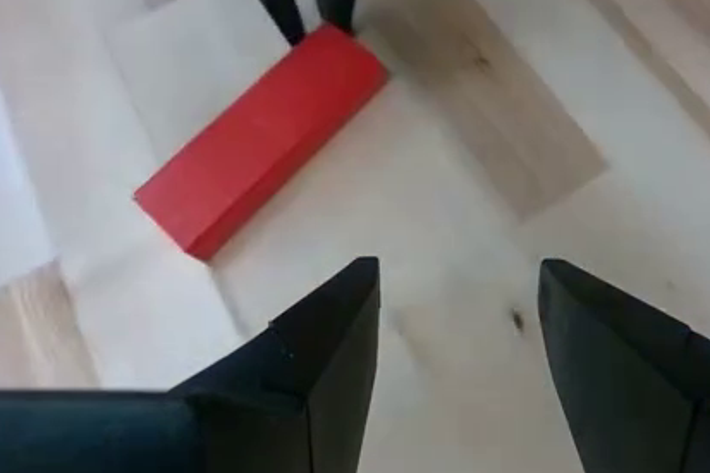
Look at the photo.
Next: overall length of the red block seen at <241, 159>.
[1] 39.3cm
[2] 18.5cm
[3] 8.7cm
[3] 8.7cm
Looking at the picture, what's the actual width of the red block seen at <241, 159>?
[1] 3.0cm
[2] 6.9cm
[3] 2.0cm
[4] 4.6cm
[1] 3.0cm
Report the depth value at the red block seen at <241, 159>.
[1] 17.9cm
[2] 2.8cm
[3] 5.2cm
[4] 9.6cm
[1] 17.9cm
